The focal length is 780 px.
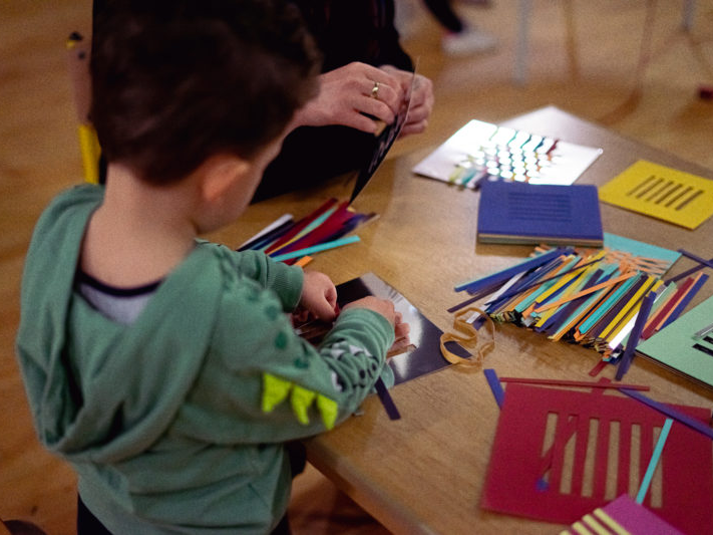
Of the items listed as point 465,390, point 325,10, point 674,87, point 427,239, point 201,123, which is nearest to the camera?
point 201,123

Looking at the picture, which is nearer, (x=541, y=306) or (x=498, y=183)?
(x=541, y=306)

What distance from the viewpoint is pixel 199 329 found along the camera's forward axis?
0.71m

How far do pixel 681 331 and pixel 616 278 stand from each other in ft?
0.41

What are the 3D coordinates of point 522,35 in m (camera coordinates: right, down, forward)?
(0.75, -1.04, 3.51)

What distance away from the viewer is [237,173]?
741mm

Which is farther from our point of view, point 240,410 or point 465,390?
point 465,390

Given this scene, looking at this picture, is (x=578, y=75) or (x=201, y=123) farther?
(x=578, y=75)

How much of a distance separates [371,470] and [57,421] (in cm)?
34

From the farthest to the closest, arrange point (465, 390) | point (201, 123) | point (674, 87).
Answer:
point (674, 87), point (465, 390), point (201, 123)

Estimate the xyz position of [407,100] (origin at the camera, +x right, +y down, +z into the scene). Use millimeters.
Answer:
(86, -282, 1317)

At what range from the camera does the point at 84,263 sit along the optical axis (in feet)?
2.61

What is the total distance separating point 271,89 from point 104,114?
0.16 metres

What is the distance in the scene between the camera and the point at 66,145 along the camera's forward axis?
3138 millimetres

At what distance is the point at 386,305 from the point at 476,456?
244 millimetres

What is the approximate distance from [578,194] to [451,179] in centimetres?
22

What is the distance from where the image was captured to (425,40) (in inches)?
156

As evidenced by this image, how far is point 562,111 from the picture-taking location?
1616 millimetres

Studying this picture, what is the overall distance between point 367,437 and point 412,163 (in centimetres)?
70

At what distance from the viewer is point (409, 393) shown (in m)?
0.94

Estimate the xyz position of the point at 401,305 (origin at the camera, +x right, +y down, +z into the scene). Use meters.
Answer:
(0.06, 0.05, 1.09)

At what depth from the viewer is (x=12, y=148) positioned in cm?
310

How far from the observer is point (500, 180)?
137cm
